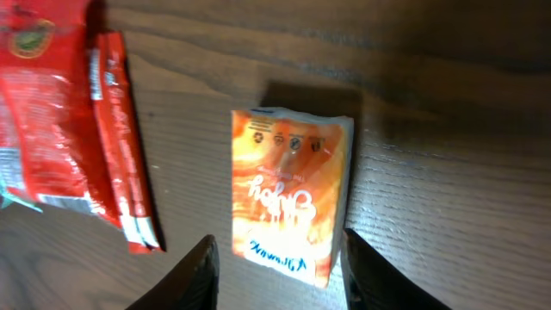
Q1. whats the distance to the slim red packet @ (114, 108) from the gripper fingers
A1. about 14.6 cm

Q2. whats the distance to the orange-and-white packet @ (291, 145) from the gripper fingers
A2. about 4.2 cm

